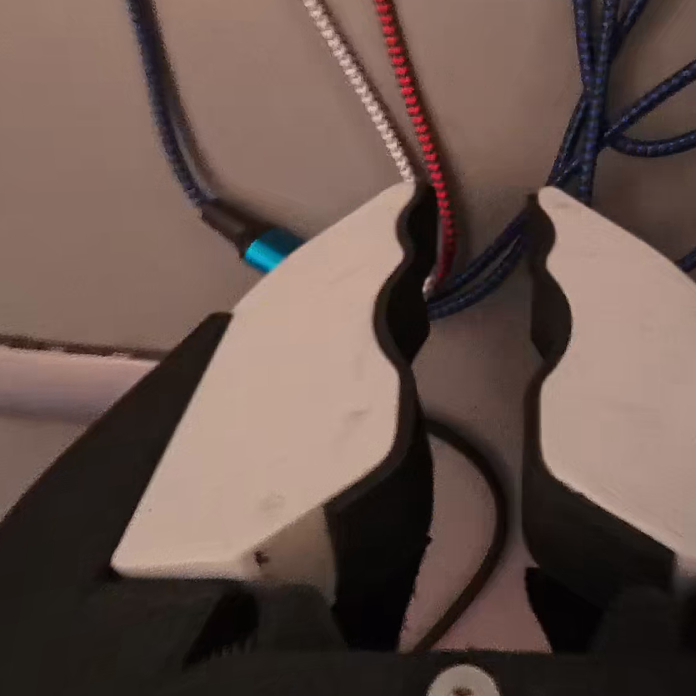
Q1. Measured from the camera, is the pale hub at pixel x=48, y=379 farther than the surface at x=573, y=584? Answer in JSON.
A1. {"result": true}

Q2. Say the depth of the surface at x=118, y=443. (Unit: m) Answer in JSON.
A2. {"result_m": 0.085}

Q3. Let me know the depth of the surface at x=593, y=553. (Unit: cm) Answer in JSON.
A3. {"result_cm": 6.9}

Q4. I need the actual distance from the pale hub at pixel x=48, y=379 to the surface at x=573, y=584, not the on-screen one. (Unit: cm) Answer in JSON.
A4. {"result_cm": 17.3}

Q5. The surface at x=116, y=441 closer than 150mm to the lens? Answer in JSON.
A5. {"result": true}

